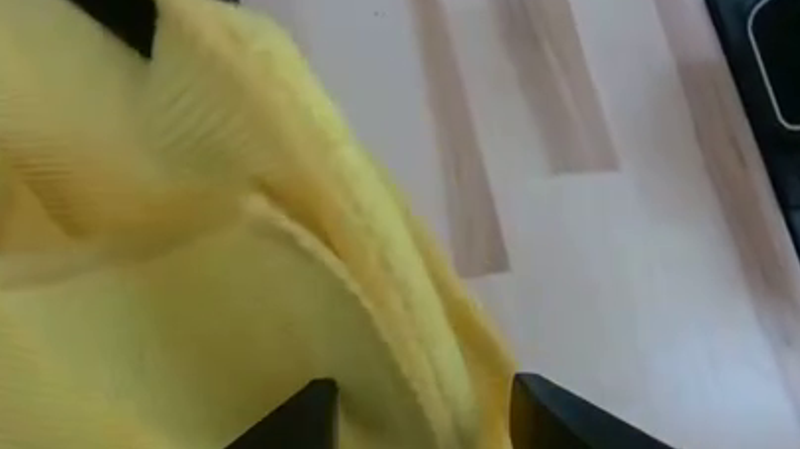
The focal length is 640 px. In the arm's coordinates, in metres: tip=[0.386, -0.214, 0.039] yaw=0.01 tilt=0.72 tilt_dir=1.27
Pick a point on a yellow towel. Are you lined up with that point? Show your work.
Yellow towel: at (72, 240)
Going straight down, the gripper lands at: (385, 422)
Error right in the picture ≈ -0.067 m
Error up in the picture ≈ 0.039 m
Picture right, in the arm's axes = (cos(yaw), sin(yaw)) = (cos(0.01), sin(0.01)) = (1.000, 0.010)
Picture up, in the arm's axes = (-sin(yaw), cos(yaw)) = (-0.010, 1.000)
Move = error right · picture right + error up · picture up = -0.067 · (1.000, 0.010) + 0.039 · (-0.010, 1.000) = (-0.067, 0.038) m
Target = tip + move = (0.386, -0.214) + (-0.067, 0.038) = (0.319, -0.176) m
Distance to move = √((-0.067)² + 0.038²) = 0.077 m
Lined up (within 0.02 m)? 0.077 ≥ 0.02, so no
